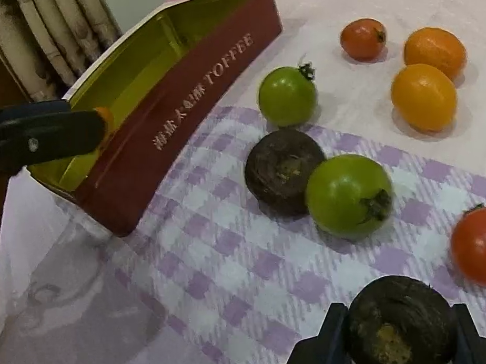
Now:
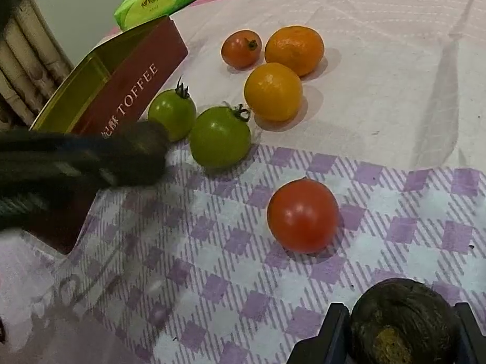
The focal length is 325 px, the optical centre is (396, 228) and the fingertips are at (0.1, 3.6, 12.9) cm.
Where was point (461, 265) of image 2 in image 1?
out of view
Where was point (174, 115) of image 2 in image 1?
[295, 96]
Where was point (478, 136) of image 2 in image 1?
out of view
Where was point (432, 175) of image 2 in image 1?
out of view
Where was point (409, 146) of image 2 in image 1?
out of view
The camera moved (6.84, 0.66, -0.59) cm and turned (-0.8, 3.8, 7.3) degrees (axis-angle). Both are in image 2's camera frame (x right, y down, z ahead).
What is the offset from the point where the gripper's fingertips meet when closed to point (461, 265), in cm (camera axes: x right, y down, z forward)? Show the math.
In image 1: out of view, so can't triangulate
Depth ~ 12.9 cm
Right of the camera = (x - centre x) * depth / focal length = (461 - 396) * 12.9 / 325 = 2.6 cm
Down from the camera = (y - centre y) * depth / focal length = (265 - 228) * 12.9 / 325 = 1.5 cm
From the fingertips = (right, down, depth) - fingertips = (2.6, 1.5, 12.9) - (0.1, 3.6, 12.9) = (2.5, -2.1, 0.0) cm
Between the fingers? no
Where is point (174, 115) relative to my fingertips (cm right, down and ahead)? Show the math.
In image 1: (295, 96)
Lens distortion: too large to triangulate
Depth ~ 16.2 cm
Right of the camera ~ -14.2 cm
Down from the camera ~ -7.3 cm
From the fingertips = (right, down, depth) - fingertips = (-14.2, -7.3, 16.2) - (0.1, 3.6, 12.9) = (-14.3, -10.9, 3.3) cm
Between the fingers? no
